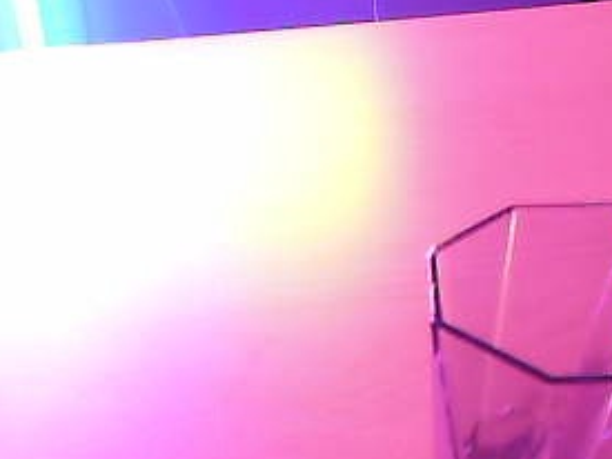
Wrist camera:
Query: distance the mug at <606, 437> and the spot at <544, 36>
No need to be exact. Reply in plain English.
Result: Close to 545mm.
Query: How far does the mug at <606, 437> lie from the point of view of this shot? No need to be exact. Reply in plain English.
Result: 199mm, roughly.
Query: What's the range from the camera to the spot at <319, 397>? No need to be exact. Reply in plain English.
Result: Maybe 361mm.
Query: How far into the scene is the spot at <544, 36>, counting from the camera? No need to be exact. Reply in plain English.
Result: Estimated at 702mm.
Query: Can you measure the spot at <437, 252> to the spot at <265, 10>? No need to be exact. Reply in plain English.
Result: About 1721mm, straight-line.
